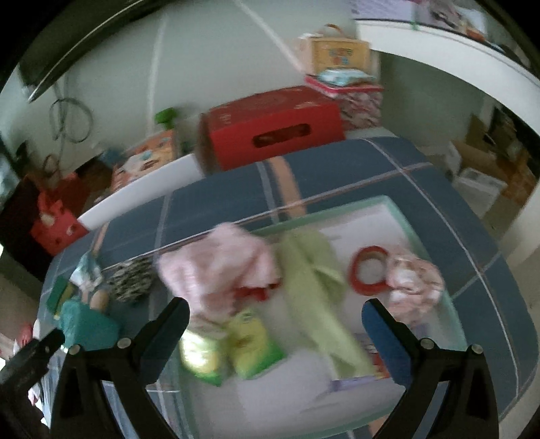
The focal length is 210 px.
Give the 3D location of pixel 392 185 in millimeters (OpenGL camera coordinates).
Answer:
(189, 83, -284)

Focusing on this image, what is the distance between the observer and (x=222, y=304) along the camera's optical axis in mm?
195

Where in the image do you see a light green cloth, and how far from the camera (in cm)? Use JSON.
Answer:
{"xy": [314, 287], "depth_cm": 20.4}

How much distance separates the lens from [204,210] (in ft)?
1.091

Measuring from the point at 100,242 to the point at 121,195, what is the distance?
124 millimetres

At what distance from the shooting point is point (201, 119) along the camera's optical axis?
582 mm

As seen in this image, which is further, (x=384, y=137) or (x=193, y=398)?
(x=384, y=137)

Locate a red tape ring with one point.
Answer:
(368,270)

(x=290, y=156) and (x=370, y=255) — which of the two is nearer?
(x=370, y=255)

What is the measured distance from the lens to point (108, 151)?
503 mm

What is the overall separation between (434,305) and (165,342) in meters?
0.250

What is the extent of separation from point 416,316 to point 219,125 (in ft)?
1.724

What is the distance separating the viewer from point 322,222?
255 millimetres

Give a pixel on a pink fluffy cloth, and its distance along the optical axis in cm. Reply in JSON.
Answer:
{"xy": [219, 267], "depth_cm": 18.4}

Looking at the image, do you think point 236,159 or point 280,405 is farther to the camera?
point 236,159

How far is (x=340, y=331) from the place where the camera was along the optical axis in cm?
16.8

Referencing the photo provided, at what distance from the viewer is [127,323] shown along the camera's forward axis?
0.765 ft

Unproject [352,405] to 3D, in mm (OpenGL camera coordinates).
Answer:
(77, -162, -142)

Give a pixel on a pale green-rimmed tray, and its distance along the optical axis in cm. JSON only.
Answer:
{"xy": [368, 226], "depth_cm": 25.0}

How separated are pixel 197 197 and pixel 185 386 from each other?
1.009 ft

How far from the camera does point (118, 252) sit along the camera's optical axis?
1.049 ft
